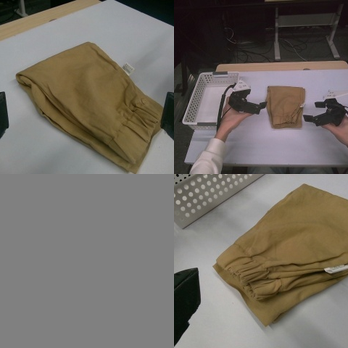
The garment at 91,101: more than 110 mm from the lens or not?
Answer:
yes
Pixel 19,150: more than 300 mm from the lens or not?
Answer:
no
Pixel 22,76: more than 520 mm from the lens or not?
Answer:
no
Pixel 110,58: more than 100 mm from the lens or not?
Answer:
yes
